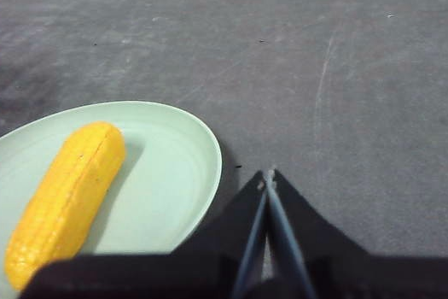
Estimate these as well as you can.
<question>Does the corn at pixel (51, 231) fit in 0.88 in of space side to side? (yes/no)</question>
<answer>no</answer>
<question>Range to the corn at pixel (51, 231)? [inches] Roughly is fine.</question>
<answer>9</answer>
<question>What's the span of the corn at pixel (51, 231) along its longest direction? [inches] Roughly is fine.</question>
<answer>5</answer>
